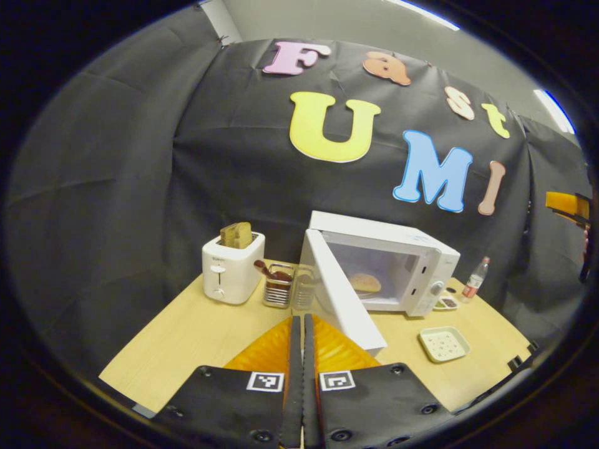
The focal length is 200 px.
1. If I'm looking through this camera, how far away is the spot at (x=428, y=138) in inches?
The spot at (x=428, y=138) sits about 25.4 inches away.
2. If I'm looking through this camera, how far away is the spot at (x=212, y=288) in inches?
The spot at (x=212, y=288) sits about 17.9 inches away.
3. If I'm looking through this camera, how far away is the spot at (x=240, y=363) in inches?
The spot at (x=240, y=363) sits about 3.1 inches away.
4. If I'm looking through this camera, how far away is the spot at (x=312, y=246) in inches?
The spot at (x=312, y=246) sits about 15.1 inches away.
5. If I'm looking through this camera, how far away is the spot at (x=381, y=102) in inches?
The spot at (x=381, y=102) sits about 25.3 inches away.
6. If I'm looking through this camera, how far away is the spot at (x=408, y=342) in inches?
The spot at (x=408, y=342) sits about 15.4 inches away.
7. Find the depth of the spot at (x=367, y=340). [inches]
It's about 5.4 inches away.
